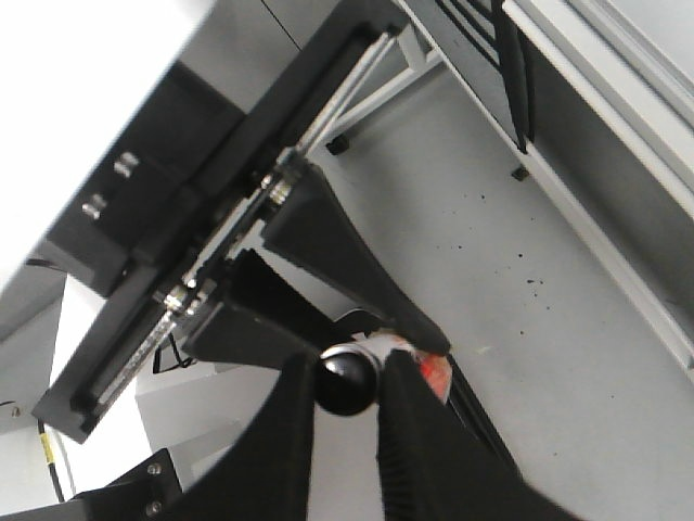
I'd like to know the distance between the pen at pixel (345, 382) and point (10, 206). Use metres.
0.065 m.

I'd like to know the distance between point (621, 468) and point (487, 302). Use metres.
0.362 m.

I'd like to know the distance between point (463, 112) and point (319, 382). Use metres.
1.163 m.

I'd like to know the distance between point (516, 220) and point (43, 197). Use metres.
1.087 m.

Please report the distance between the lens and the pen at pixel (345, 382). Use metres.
0.106 m.

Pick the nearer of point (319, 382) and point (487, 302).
Point (319, 382).

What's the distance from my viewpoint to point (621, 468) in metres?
0.916 m.

